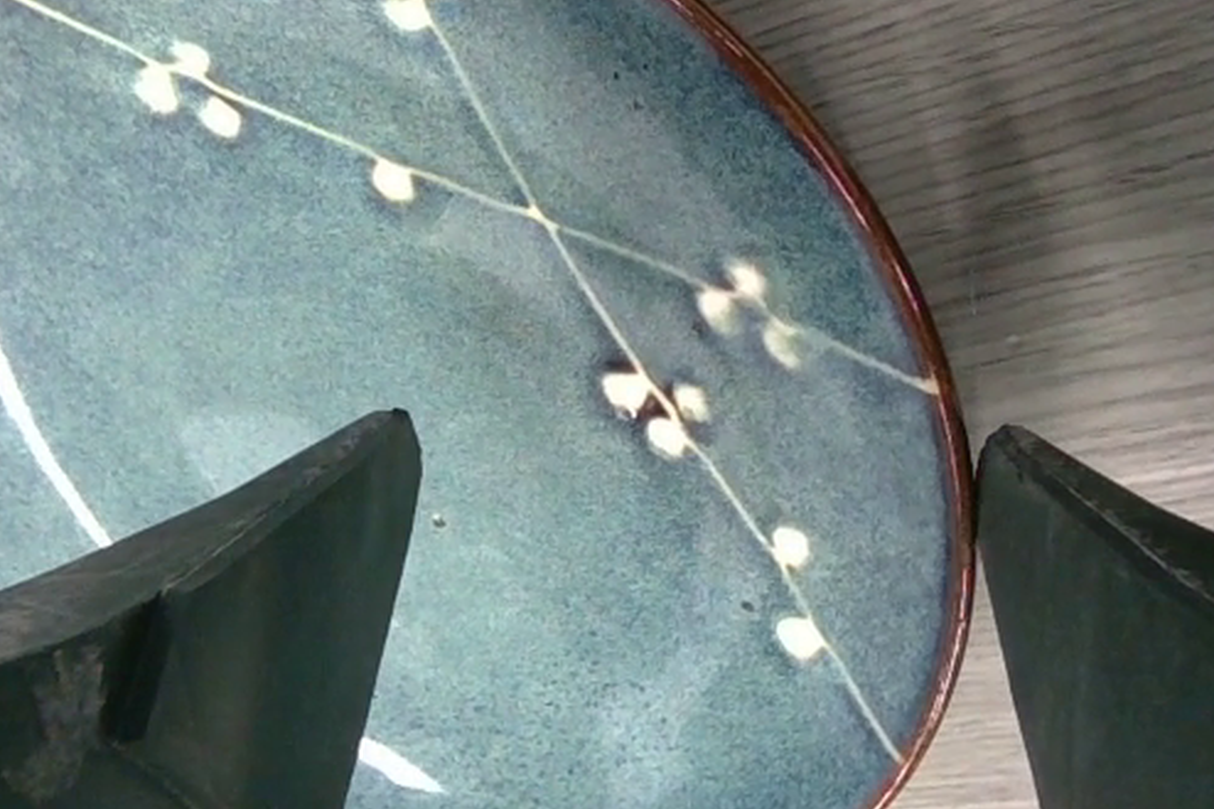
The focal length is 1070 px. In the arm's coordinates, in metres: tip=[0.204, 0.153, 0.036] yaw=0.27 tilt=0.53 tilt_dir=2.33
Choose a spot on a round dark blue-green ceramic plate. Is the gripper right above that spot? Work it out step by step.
Round dark blue-green ceramic plate: at (271, 146)
Where the gripper would land: (719, 398)
Error right in the picture ≈ -0.074 m
Error up in the picture ≈ 0.035 m
Picture right, in the arm's axes = (cos(yaw), sin(yaw)) = (cos(0.27), sin(0.27)) = (0.964, 0.267)
Picture up, in the arm's axes = (-sin(yaw), cos(yaw)) = (-0.267, 0.964)
Move = error right * picture right + error up * picture up = -0.074 * (0.964, 0.267) + 0.035 * (-0.267, 0.964) = (-0.081, 0.014) m
Goal = tip + move = (0.204, 0.153) + (-0.081, 0.014) = (0.123, 0.167) m
Distance to move = sqrt((-0.081)^2 + 0.014^2) = 0.082 m
Lined up (within 0.02 m)? 0.082 >= 0.02, so no
